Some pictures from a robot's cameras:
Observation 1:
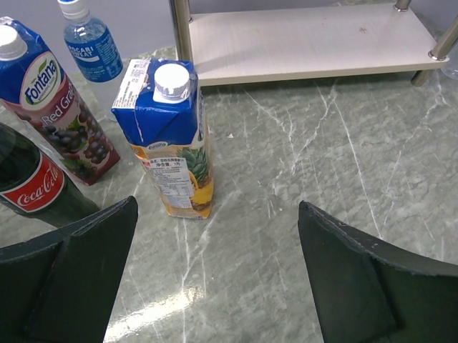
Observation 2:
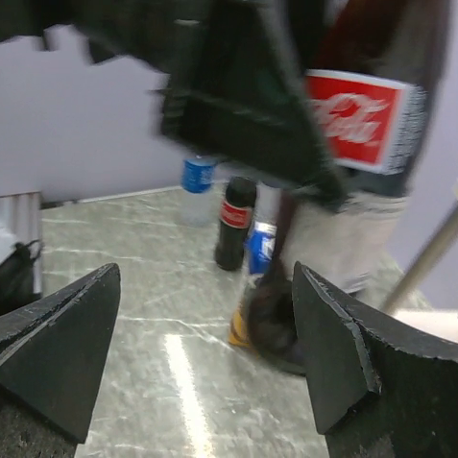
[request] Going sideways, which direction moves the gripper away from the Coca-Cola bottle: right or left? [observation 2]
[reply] left
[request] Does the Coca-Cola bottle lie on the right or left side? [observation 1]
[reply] left
